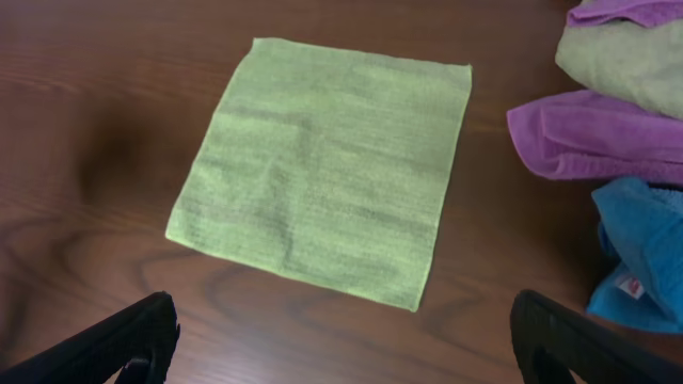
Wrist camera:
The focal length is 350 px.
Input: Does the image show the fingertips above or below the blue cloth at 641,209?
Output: below
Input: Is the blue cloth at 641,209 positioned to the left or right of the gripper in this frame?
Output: right
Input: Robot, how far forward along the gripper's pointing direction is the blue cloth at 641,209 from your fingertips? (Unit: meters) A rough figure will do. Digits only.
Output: 0.18
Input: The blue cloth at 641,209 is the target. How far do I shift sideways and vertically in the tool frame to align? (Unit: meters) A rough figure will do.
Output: right 0.24 and down 0.06
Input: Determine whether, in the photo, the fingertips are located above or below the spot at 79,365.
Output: above
